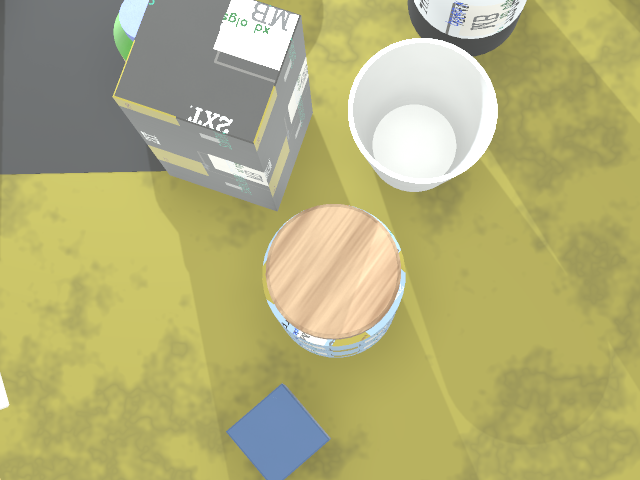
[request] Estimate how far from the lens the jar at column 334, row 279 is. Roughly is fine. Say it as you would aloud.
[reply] Six hundred fifty-two millimetres
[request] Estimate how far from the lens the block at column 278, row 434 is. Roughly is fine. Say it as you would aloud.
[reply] Seven hundred forty-three millimetres
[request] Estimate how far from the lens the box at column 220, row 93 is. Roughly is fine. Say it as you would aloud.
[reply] Six hundred fourteen millimetres
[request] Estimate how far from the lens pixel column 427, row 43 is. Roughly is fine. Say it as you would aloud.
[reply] Seven hundred twenty-three millimetres
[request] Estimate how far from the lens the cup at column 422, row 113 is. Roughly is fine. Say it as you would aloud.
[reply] Eight hundred eleven millimetres
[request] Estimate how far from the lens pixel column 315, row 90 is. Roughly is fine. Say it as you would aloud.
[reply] Eight hundred nineteen millimetres
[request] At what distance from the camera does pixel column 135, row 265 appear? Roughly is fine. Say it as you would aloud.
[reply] Eight hundred five millimetres
